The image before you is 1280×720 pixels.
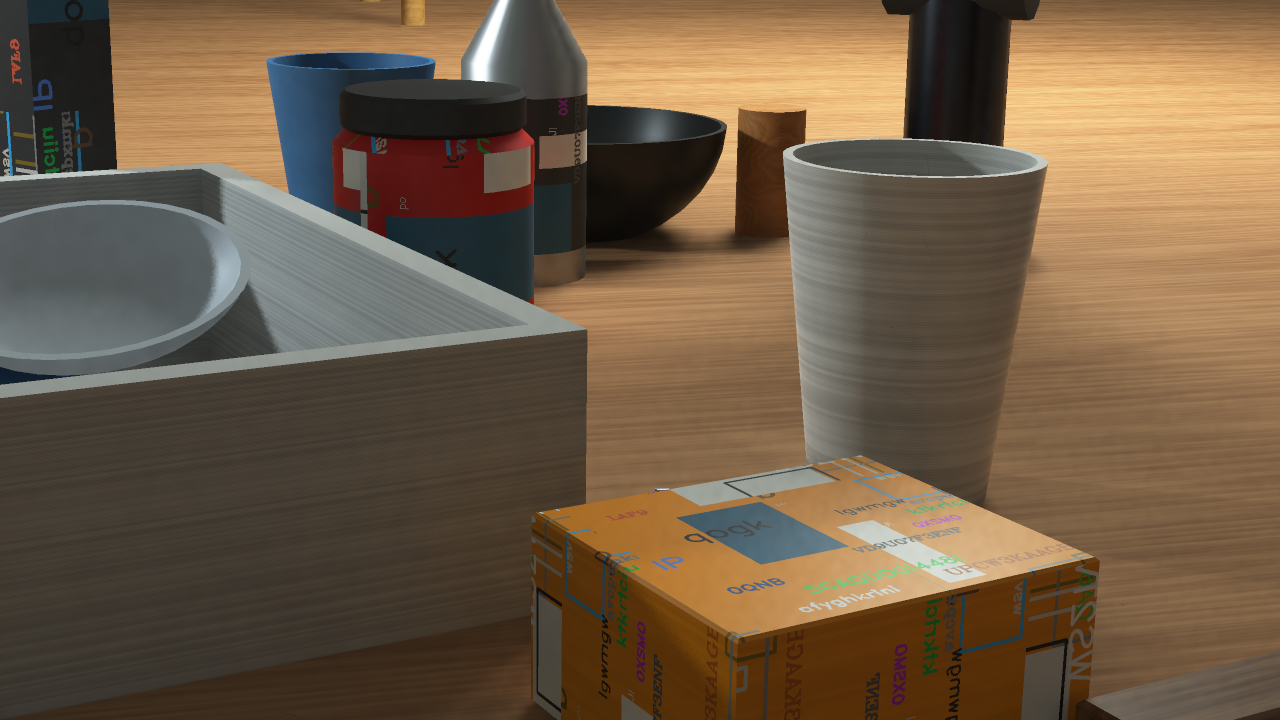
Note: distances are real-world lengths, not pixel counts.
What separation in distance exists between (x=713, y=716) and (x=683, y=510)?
2.80 inches

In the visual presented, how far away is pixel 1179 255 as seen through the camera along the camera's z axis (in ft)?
3.202

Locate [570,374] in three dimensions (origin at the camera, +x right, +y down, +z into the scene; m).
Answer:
(-0.018, 0.004, 0.486)

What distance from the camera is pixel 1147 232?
103.6cm

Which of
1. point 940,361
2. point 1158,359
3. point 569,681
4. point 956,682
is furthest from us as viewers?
point 1158,359

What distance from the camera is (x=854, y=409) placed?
1.864ft

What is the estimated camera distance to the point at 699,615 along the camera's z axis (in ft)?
1.238

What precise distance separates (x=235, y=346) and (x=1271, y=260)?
538 mm

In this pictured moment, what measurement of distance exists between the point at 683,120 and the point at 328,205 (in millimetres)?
214

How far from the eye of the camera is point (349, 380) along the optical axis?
456 mm

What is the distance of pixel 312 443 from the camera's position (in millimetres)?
455

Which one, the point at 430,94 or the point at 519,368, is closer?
the point at 519,368

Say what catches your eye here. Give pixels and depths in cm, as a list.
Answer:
- box (806, 604): 38.3 cm
- cup (909, 298): 55.0 cm

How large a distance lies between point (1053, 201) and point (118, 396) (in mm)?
793

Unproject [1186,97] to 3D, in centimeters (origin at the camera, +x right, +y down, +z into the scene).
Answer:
(47.3, -22.7, 165.5)

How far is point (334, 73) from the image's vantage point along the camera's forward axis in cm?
91.7

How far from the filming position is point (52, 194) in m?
0.698
